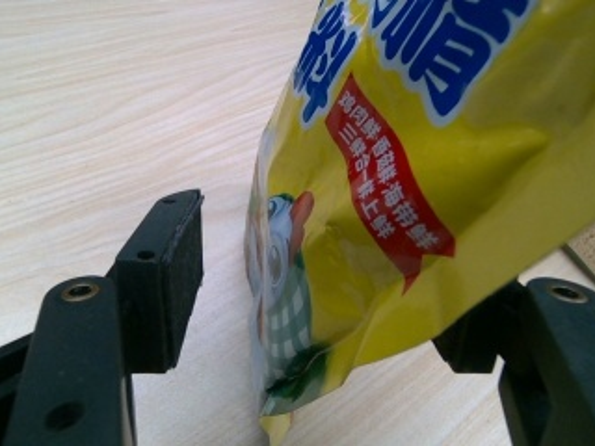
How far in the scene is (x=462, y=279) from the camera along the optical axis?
0.050 m

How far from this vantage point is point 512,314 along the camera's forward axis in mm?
78

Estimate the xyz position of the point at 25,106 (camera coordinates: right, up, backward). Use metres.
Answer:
(-0.174, 0.074, -0.246)

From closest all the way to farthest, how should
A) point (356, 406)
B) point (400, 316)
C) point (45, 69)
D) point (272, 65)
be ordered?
1. point (400, 316)
2. point (356, 406)
3. point (45, 69)
4. point (272, 65)

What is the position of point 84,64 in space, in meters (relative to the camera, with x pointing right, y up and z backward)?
(-0.157, 0.117, -0.287)

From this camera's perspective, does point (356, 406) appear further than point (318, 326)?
Yes

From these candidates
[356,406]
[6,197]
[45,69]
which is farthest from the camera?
[45,69]

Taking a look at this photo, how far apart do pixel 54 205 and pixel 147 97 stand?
0.109 meters

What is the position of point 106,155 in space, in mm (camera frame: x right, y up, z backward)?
(-112, 40, -230)

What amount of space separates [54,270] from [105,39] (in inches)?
8.72

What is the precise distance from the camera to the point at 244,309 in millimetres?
181

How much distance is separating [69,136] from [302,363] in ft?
0.726

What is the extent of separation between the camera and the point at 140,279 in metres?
0.075

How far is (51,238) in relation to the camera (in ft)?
0.614

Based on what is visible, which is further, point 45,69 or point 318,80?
point 45,69

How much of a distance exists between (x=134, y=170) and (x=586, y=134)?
0.222 metres

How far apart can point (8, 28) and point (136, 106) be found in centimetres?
14.8

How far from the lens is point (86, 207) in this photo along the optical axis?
0.665 ft

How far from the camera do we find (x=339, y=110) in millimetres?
71

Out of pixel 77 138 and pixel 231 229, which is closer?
pixel 231 229

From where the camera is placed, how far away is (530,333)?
0.071 m

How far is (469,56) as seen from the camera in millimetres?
49
